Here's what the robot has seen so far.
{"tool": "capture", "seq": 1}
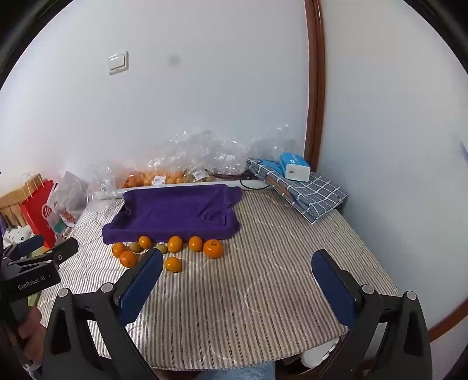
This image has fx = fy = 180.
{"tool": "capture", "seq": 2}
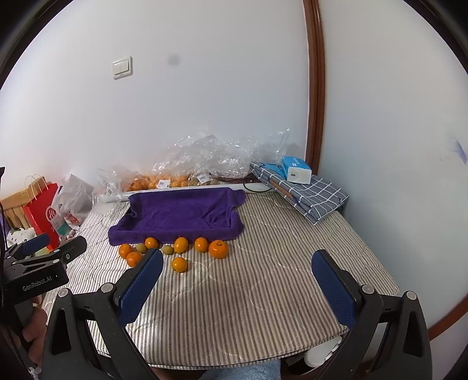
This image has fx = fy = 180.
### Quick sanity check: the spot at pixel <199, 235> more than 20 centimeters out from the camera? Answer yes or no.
Yes

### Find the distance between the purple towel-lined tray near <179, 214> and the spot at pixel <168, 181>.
About 18.3 centimeters

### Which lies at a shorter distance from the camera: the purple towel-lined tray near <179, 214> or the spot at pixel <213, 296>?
The spot at pixel <213, 296>

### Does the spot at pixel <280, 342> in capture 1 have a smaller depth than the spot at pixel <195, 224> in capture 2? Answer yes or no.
Yes

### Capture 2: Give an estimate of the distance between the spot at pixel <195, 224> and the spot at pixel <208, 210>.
About 6.6 centimeters

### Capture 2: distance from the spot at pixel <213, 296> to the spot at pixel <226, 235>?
About 15.8 centimeters

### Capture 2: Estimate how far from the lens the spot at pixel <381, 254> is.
About 41.2 centimeters

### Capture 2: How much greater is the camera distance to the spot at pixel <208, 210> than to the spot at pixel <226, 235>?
About 10.1 centimeters

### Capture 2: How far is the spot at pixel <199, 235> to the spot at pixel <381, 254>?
About 55.1 centimeters

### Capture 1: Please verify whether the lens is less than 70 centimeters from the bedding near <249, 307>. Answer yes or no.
Yes

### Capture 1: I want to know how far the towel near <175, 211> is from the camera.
About 51.2 centimeters

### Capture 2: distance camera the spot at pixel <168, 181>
About 64.6 centimeters

